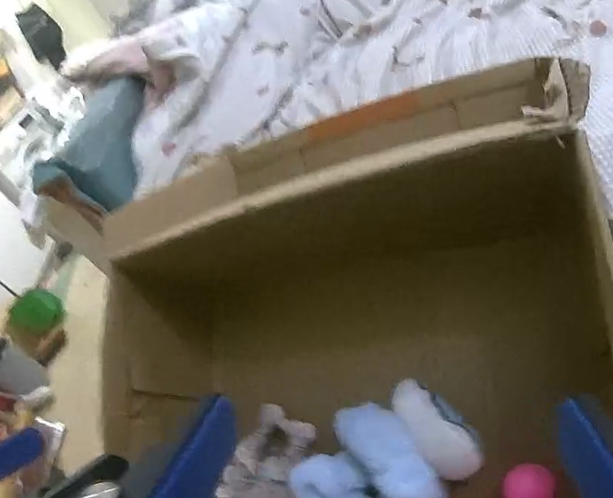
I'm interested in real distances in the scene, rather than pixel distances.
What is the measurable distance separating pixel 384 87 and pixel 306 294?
0.348 meters

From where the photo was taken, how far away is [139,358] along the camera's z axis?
29.0 centimetres

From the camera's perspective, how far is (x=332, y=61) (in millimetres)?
660

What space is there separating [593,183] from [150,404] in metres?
0.288

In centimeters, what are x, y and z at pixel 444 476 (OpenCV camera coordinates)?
(6.5, 11.4, 20.1)

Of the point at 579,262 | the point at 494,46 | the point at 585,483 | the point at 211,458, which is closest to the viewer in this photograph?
the point at 585,483

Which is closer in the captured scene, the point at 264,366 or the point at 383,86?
the point at 264,366

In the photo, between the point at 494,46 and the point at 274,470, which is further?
the point at 494,46

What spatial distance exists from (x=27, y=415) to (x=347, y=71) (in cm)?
157.2

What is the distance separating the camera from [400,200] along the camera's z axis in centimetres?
21.6

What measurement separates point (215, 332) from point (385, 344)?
146mm

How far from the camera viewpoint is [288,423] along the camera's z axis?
28.1 cm

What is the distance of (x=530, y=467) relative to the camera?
0.625 ft

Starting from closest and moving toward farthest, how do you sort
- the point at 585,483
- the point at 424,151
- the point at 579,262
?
the point at 585,483, the point at 424,151, the point at 579,262

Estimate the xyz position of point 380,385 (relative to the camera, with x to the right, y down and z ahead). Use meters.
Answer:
(0.044, 0.083, 0.270)

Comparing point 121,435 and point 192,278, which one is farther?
point 192,278

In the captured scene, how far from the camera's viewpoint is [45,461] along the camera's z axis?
1.302m

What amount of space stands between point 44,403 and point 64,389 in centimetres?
14.5

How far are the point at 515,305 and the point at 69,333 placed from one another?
2034 millimetres

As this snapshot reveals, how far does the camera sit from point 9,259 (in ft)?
7.694

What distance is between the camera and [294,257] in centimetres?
28.7

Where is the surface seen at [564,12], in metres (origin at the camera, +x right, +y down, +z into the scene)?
(0.333, -0.335, 0.494)

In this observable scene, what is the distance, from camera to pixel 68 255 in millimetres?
2538
